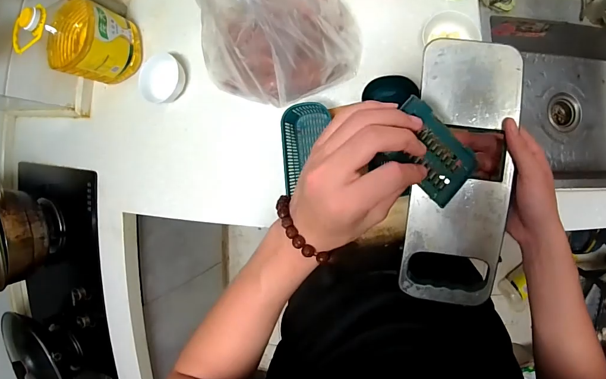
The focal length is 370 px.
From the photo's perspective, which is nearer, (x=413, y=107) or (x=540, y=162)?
(x=413, y=107)

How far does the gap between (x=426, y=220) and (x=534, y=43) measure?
894mm

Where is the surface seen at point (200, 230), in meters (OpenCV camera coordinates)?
(-0.312, 0.127, 1.080)

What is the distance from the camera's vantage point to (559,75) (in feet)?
2.486

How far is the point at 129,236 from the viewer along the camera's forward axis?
875 millimetres

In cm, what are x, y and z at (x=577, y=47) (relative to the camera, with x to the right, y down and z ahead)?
(83.8, -41.7, 82.2)

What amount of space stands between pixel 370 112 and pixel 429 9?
1.721 ft

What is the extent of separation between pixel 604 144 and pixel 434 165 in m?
0.863

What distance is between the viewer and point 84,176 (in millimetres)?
850

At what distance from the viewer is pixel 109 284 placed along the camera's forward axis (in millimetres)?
888

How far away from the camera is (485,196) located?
348mm

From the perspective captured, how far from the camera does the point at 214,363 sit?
339mm

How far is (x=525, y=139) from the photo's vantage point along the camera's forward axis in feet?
1.051

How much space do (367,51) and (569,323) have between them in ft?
1.957

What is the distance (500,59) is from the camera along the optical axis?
0.314 m

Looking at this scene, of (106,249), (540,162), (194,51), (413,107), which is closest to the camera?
(413,107)

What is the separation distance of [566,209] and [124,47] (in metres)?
1.037

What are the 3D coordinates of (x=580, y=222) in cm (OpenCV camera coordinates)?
(59.3, 9.1, 62.4)

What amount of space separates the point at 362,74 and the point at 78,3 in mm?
656

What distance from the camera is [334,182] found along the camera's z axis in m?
0.256

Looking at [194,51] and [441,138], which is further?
[194,51]

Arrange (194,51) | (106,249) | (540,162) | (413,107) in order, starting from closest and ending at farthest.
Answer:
(413,107), (540,162), (194,51), (106,249)
